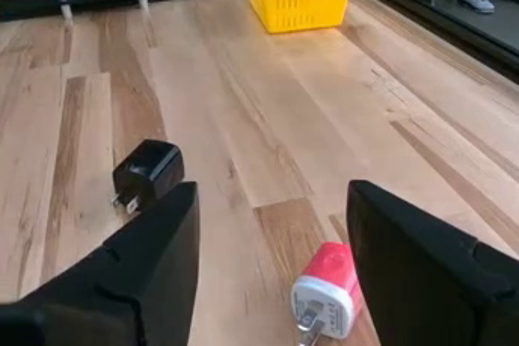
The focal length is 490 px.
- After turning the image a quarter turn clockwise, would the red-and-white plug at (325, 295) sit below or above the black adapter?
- below
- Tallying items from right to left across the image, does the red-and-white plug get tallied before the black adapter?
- yes
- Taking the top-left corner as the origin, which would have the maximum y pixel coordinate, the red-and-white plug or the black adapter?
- the red-and-white plug
